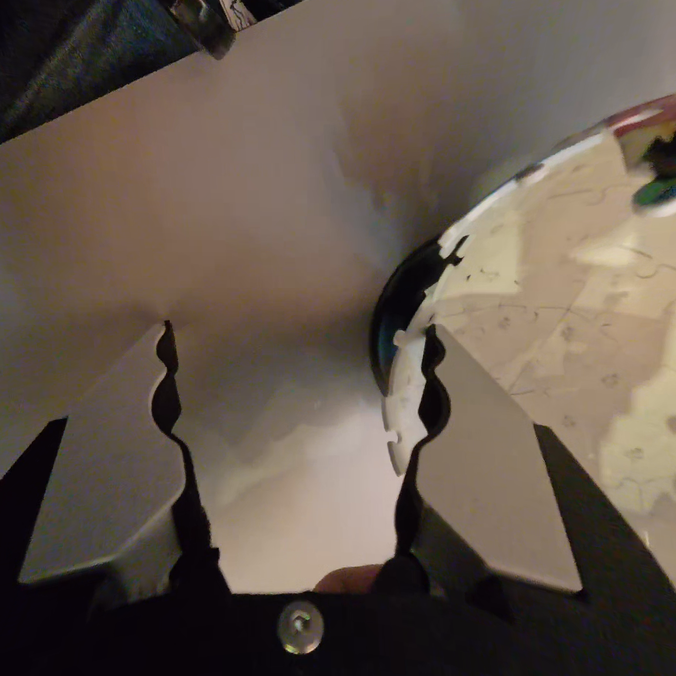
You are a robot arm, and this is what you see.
Range to the plain white tabletop at <187, 180>? Answer in centimetres. Leave out the unit. -> 13.9
Is it point <412, 555> or point <552, 137> that's farther from the camera? -> point <552, 137>
How far away does point <556, 552> sit from the point where this was shot? Answer in centimetres. Leave out the unit. -> 6.4
Distance of point <279, 595> from the lens? Answer in centimetres. Leave out the unit. -> 5.0
So how far away from us is point <171, 240> in this picture? Answer in centimetres. Leave out the unit. -> 14.1
What's the depth of point <67, 286> in this frame? Answer in centimetres. Leave out the unit. -> 13.5
Estimate how far from the lens point <53, 8> is. Answer in centimetres. Leave out the unit. -> 12.2
